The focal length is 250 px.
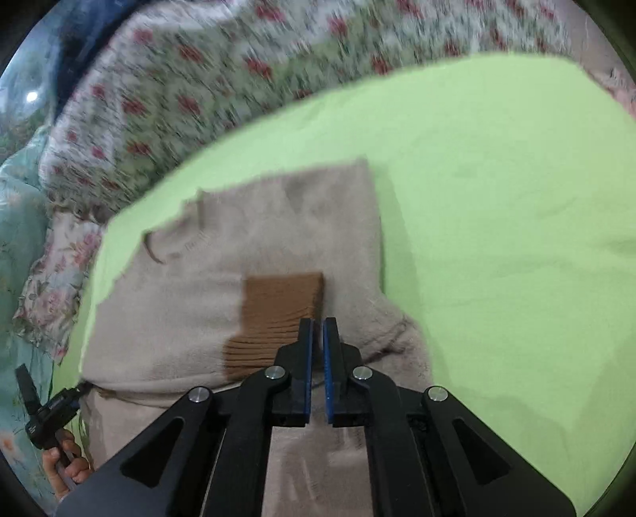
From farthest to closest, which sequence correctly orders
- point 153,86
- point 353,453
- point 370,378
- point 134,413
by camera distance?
point 153,86
point 134,413
point 353,453
point 370,378

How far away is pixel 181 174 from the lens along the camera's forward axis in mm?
382

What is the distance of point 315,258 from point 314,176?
98 mm

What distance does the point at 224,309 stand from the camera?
0.187m

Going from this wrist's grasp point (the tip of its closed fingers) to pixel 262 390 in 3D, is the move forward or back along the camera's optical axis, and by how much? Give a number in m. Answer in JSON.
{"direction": "back", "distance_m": 0.061}

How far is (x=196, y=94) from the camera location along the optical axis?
309 mm

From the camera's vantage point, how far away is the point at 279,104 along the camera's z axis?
13.70 inches

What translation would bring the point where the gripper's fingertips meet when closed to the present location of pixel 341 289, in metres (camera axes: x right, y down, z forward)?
(0.015, -0.019, 0.027)

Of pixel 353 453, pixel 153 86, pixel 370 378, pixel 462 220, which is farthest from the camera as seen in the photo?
pixel 153 86

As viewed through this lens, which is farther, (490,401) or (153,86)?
(153,86)

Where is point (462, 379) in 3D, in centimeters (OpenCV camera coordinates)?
(7.9, 6.3, 10.4)

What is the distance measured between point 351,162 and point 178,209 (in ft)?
0.888

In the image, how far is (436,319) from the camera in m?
0.129

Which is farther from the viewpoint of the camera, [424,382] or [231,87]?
[231,87]

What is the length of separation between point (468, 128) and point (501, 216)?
0.381 ft

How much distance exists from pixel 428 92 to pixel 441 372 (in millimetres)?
315

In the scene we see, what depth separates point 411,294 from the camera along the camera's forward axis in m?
0.144

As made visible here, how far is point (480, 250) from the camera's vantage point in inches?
5.31

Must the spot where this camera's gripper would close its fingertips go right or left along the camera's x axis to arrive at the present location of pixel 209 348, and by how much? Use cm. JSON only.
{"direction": "left", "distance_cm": 8.2}

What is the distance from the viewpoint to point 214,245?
0.824 feet

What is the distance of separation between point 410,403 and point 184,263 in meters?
0.271

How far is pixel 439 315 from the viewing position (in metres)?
0.129

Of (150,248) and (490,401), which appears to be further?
(150,248)

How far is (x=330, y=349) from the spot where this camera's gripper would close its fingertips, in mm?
36

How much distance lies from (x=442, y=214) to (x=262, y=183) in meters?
0.188

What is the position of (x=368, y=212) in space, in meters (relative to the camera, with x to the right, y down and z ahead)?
(0.039, -0.037, 0.176)

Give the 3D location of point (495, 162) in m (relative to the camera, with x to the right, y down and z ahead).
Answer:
(0.156, -0.087, 0.158)
